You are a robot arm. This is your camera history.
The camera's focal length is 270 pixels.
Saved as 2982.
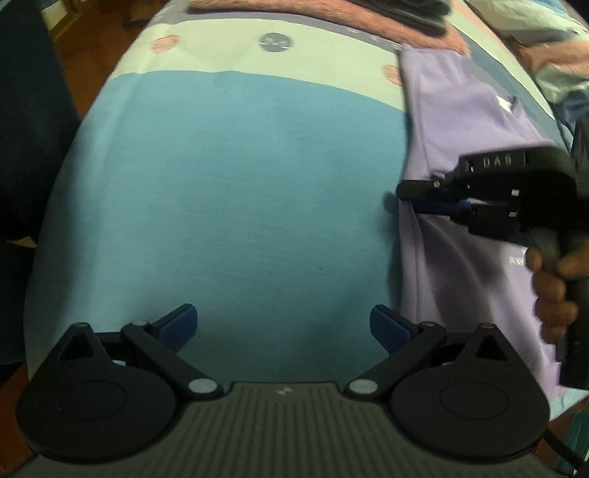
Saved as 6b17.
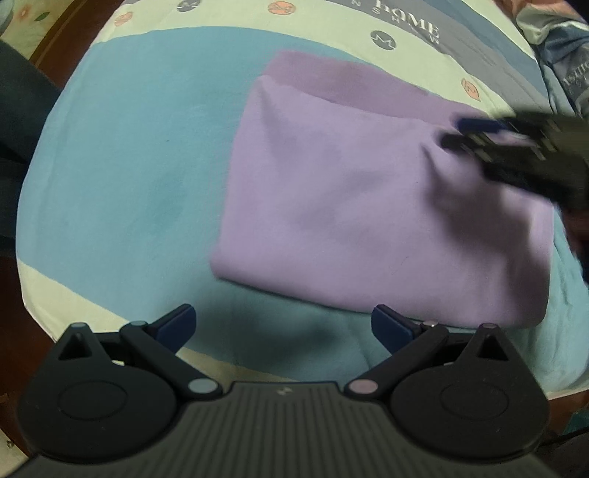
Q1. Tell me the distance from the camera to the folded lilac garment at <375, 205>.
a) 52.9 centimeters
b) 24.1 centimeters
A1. b) 24.1 centimeters

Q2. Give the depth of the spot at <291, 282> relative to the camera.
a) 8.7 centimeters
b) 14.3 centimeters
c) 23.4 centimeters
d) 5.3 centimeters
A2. c) 23.4 centimeters

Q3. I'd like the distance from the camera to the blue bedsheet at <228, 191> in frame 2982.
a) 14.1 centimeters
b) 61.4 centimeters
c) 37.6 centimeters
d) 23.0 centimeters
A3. d) 23.0 centimeters

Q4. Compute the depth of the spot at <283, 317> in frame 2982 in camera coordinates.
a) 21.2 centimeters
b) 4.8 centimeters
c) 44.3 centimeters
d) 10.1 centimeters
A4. a) 21.2 centimeters

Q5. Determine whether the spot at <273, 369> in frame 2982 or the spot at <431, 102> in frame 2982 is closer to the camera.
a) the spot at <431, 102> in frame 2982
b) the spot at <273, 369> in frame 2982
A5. b) the spot at <273, 369> in frame 2982

